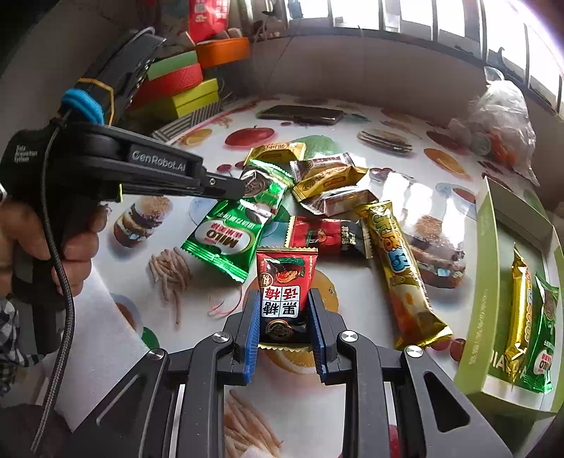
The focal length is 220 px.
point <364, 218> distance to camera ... 6.8 in.
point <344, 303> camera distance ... 5.5 in.
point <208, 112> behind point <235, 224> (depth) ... 12.0 in.
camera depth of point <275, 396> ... 4.1 in.
